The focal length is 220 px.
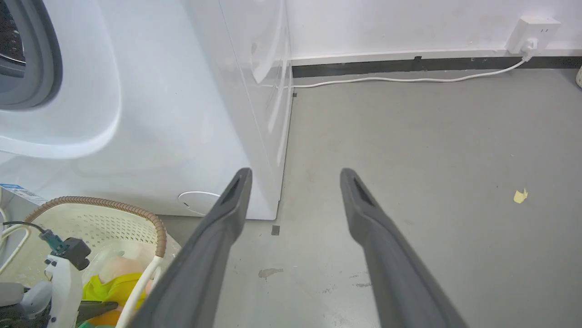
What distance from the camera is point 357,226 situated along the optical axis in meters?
0.088

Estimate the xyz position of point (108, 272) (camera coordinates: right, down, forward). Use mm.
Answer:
(-313, 191, 375)

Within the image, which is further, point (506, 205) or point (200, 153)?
point (506, 205)

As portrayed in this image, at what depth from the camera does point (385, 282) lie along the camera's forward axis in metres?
0.065

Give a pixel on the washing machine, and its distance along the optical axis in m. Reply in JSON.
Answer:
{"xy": [159, 113], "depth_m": 0.228}

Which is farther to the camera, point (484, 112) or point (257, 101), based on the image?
point (484, 112)

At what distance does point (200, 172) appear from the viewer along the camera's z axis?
31.7 centimetres

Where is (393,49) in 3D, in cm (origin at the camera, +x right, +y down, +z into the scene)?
(31.8, -34.4, 67.0)

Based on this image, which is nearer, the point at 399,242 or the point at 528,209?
the point at 399,242

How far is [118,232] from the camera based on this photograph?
1.481 feet

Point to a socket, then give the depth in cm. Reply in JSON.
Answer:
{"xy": [532, 28], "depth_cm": 55.5}

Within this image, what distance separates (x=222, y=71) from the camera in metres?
0.196

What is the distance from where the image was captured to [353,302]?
0.374 m

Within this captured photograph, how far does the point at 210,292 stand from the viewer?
0.205 feet

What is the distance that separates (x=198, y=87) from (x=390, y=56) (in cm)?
67.3

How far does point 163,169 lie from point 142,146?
49mm

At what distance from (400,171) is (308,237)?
0.870 ft

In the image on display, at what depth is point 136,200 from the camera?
42.6 cm

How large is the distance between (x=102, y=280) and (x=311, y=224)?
1.274ft

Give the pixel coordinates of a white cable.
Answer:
(409, 79)
